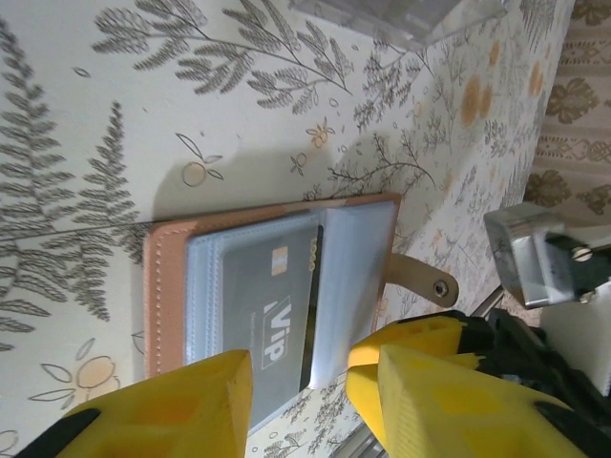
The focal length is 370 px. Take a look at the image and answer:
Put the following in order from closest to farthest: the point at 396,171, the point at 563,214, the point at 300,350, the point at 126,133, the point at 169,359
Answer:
the point at 126,133 < the point at 169,359 < the point at 300,350 < the point at 396,171 < the point at 563,214

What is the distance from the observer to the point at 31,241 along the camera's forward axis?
0.293 ft

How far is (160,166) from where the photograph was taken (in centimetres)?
11.0

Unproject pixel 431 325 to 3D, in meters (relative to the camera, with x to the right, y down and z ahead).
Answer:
(0.069, 0.054, 0.208)

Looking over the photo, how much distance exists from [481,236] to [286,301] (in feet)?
1.158

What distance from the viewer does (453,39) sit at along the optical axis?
9.61 inches

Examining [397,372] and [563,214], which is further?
[563,214]

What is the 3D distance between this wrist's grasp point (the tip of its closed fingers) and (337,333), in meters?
0.108

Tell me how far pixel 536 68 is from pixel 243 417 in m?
0.516

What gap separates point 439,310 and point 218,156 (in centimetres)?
31.9

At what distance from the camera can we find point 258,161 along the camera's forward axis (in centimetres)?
13.9

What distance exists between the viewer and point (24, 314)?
9.2 cm

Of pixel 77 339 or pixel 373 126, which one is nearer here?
pixel 77 339

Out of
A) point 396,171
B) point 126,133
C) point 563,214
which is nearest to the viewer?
point 126,133

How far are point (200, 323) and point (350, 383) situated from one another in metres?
0.096

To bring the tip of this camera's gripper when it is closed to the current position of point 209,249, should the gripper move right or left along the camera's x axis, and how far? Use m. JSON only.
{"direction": "left", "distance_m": 0.034}

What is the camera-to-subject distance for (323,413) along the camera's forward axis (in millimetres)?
235

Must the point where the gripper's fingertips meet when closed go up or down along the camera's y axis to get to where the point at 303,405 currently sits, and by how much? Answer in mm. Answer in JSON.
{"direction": "down", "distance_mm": 67}

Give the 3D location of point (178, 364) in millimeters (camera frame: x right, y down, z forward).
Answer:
(-44, 46, 125)

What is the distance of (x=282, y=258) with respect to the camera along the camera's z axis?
0.147 m

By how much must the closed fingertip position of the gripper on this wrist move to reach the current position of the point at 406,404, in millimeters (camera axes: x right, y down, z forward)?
(16, -2, -26)

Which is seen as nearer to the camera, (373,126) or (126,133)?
(126,133)

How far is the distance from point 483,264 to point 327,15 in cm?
42.6

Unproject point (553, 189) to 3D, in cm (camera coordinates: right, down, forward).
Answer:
(40.4, -6.6, 60.8)

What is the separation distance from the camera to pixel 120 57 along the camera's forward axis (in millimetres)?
94

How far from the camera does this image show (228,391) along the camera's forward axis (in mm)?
71
